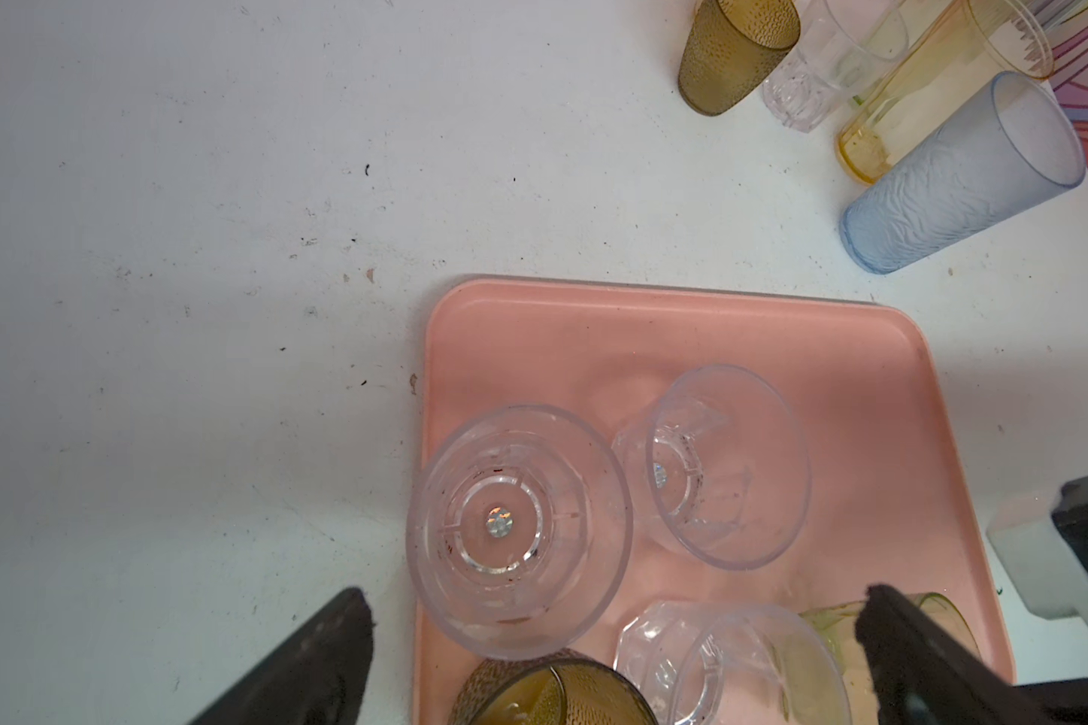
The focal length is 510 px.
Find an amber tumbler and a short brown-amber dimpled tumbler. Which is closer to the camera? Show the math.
Amber tumbler: at (553, 723), depth ≈ 22.9 cm
Short brown-amber dimpled tumbler: at (744, 37), depth ≈ 34.2 cm
Comparison: 22.9 < 34.2
Answer: amber tumbler
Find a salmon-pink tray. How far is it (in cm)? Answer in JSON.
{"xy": [583, 347], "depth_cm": 31.5}
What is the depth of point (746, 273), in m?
0.384
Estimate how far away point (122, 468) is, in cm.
22.4
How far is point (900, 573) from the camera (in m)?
0.345
